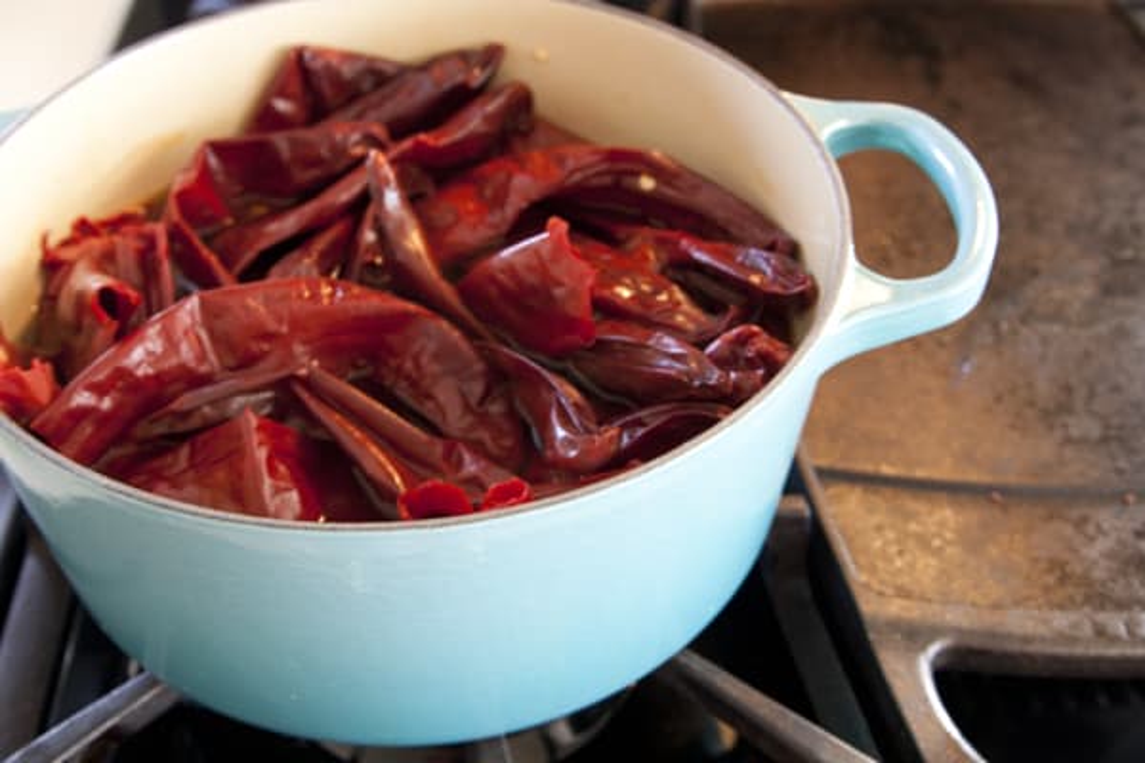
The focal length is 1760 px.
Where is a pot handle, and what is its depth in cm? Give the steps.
Position in the image: (964, 201)
Edge pixels: (899, 105), (915, 334)
Apparent size = √((915 − 899)² + (334 − 105)²) = 230 px
Real size ≈ 6.5 cm
Distance = focal length × real size ÷ apparent size = 1760 × 6.5 ÷ 230 = 49.7 cm
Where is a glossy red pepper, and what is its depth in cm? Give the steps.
Position in the image: (277, 351)
Edge pixels: (37, 416), (479, 359)
Apparent size = √((479 − 37)² + (416 − 359)²) = 446 px
Real size ≈ 13.0 cm
Distance = focal length × real size ÷ apparent size = 1760 × 13.0 ÷ 446 = 51.3 cm
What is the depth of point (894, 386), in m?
0.62
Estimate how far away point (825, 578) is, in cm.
55.4
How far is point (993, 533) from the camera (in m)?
0.57
